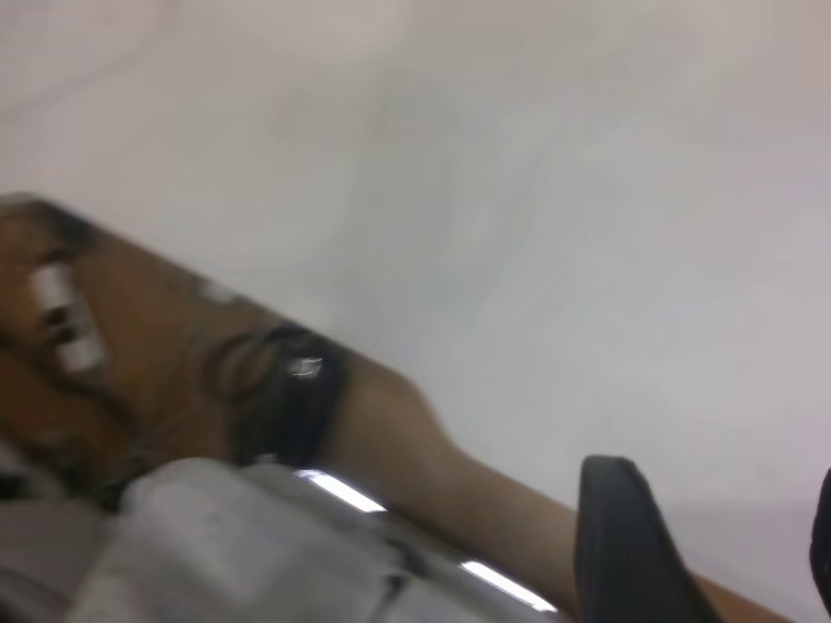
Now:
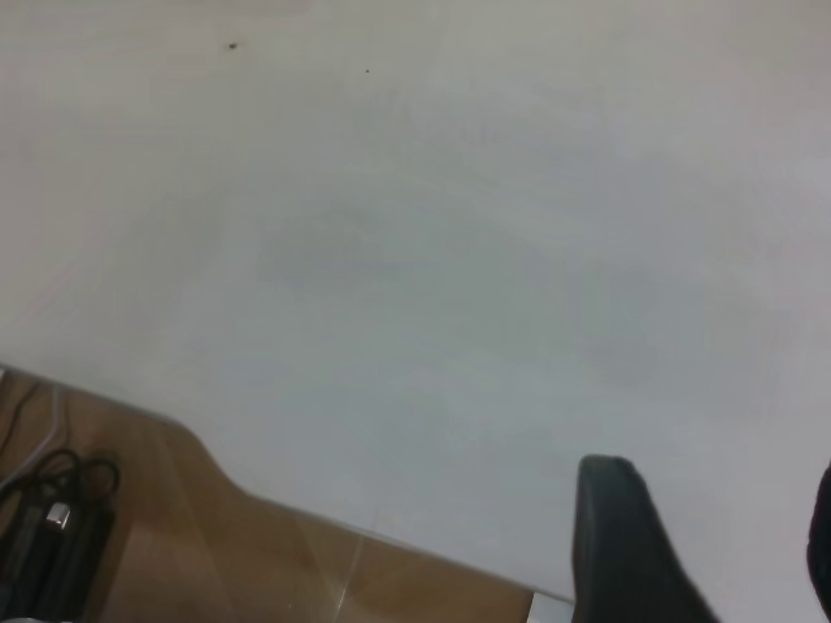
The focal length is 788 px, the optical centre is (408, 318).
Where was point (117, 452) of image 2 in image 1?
hidden
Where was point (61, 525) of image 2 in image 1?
[306, 376]
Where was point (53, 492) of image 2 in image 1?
[299, 347]
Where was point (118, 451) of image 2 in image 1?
hidden
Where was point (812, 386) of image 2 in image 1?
out of view
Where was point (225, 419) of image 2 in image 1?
[451, 381]
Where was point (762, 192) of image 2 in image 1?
out of view
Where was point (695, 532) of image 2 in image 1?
out of view
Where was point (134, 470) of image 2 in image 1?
hidden
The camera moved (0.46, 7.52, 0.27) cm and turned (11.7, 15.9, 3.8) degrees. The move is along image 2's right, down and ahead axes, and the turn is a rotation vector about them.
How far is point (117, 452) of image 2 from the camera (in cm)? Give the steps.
In image 1: hidden, so can't triangulate
Depth ≈ 128.7 cm
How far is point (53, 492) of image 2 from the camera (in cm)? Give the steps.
In image 1: (299, 347)
Lens distortion: small
Corrected for the turn = (299, 347) rotated by (-11.7, -15.9, -3.8) degrees = (61, 538)
Shift in y = 538 - 492 = 46 px
Pixels from centre = 538 - 318 = 220 px
Depth = (focal length × move down - pixels from centre × move ahead) / shift = (788 × 7.52 - 220 × 0.27) / 46 = (5925.76 - 59.4) / 46 = 5866.36 / 46 = 127.5 cm
